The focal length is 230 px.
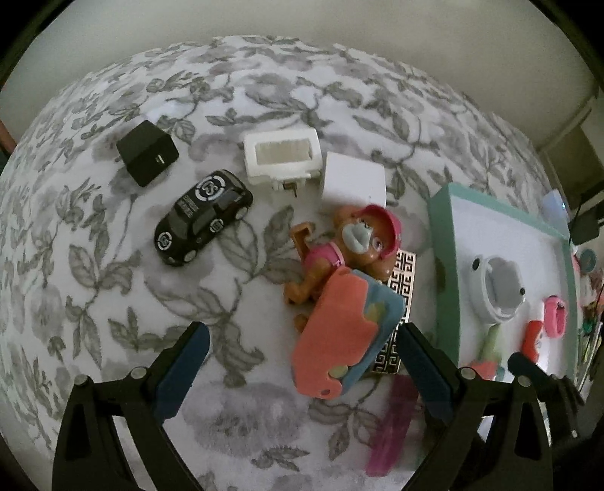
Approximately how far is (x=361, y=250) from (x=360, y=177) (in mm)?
53

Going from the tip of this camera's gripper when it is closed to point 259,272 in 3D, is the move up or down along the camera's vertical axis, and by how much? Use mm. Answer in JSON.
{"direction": "up", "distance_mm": 27}

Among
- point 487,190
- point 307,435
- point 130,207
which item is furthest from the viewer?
point 487,190

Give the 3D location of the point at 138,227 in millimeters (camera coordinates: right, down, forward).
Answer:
(-121, -24, 141)

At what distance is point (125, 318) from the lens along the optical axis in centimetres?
12.2

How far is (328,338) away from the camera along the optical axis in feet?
0.340

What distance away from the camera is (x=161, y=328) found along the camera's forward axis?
0.409ft

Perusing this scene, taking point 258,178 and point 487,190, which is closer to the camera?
point 258,178

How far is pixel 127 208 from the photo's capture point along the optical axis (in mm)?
145

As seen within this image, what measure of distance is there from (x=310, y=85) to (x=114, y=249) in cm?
24.7

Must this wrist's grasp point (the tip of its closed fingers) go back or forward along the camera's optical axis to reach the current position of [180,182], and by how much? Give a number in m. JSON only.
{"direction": "forward", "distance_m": 0.024}

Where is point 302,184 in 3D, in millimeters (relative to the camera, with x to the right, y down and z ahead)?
(1, -48, 142)

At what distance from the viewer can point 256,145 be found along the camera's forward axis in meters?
0.137

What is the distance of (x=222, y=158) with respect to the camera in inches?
6.45

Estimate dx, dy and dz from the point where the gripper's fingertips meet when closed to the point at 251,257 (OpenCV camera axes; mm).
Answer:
(-31, -36, 14)

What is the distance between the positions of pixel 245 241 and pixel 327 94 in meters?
0.179

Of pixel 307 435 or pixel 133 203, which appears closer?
pixel 307 435

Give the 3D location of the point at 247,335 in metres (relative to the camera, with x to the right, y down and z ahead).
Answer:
(-0.032, 0.045, 0.131)

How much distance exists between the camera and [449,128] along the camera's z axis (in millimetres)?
205

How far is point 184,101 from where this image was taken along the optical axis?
0.593 feet

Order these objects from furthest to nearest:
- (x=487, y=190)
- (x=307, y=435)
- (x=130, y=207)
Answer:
(x=487, y=190) → (x=130, y=207) → (x=307, y=435)

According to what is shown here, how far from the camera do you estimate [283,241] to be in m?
0.149

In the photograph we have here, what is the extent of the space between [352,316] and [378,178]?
9.3cm

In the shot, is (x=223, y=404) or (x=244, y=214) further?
(x=244, y=214)

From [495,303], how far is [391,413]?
0.130 m

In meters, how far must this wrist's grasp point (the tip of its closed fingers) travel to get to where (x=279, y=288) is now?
0.024

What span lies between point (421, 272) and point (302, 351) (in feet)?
0.343
